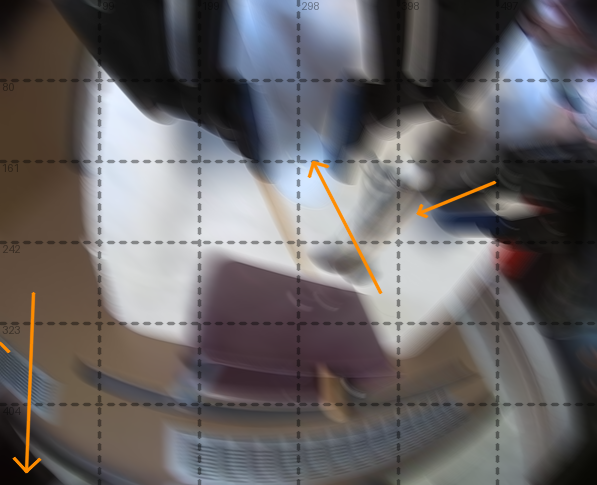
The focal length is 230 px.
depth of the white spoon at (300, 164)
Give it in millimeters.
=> 114 mm
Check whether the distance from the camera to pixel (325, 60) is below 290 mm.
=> Yes
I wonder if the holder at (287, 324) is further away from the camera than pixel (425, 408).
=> No
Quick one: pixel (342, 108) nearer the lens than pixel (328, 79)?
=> Yes
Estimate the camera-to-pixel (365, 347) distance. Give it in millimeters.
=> 183 mm
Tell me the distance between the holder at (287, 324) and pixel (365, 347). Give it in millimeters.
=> 76 mm
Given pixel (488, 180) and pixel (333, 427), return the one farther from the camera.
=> Pixel (333, 427)
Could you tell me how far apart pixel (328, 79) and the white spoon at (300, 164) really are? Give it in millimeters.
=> 72 mm
